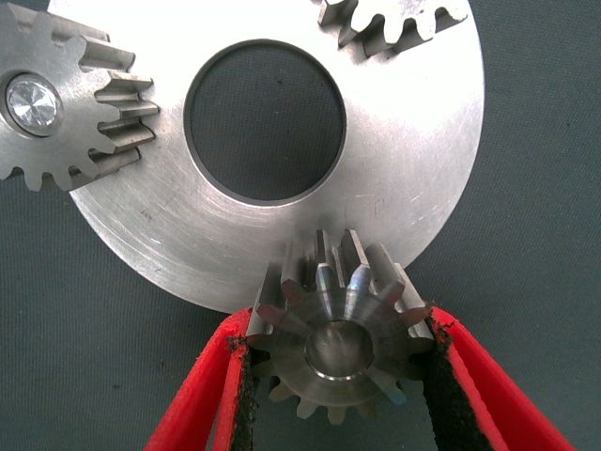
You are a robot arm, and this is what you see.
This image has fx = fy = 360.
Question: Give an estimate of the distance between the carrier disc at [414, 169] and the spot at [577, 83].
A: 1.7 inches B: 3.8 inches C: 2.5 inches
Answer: C

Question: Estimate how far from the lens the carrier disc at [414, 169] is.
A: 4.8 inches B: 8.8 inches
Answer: A

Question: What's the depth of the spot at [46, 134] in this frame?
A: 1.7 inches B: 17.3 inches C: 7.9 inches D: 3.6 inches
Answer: D

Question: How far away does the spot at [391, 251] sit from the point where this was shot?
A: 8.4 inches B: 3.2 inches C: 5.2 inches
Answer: C

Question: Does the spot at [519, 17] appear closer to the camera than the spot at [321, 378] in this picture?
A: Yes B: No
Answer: B

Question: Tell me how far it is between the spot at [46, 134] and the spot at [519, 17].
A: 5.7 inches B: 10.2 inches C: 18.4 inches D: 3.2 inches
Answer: A

